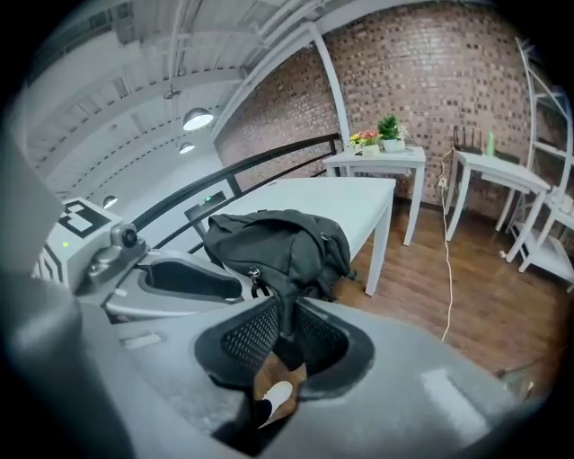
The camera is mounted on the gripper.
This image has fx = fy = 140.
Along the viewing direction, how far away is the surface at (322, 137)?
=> 1.40 m.
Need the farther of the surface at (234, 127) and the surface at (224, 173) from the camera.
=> The surface at (234, 127).
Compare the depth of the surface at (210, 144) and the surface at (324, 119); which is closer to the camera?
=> The surface at (324, 119).
